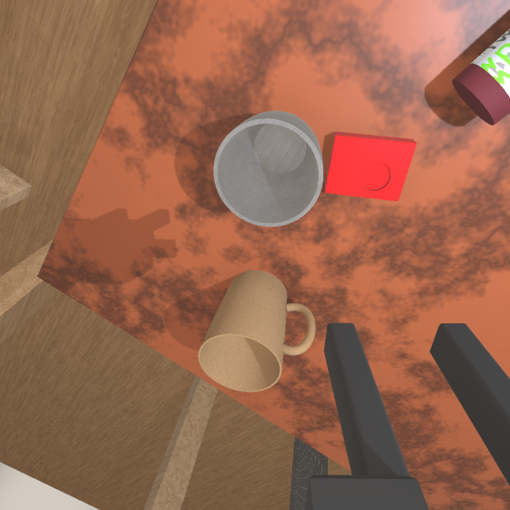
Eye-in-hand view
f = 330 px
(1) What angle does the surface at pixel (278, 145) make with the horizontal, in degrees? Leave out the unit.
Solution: 0
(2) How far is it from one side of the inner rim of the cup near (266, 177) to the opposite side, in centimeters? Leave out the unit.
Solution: 8.1
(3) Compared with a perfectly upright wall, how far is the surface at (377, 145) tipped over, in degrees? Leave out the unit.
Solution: 89
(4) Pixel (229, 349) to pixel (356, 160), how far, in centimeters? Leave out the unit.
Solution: 26.6
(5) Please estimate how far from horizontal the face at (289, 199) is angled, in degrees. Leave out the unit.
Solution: 85
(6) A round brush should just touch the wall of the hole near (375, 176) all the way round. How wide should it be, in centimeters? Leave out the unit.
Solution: 2.9
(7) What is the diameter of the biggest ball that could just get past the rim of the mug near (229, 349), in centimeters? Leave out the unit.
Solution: 8.7
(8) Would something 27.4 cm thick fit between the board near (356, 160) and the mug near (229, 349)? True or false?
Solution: False
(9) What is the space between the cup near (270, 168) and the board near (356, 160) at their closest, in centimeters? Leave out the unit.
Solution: 1.7
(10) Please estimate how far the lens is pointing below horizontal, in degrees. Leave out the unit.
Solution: 56
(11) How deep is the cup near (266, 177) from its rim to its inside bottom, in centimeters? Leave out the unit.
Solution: 9.2
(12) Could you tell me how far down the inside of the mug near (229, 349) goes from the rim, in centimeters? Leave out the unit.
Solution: 11.4
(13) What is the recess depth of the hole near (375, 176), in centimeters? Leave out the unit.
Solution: 0.3
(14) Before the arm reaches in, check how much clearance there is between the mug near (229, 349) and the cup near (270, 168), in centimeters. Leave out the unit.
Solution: 11.3
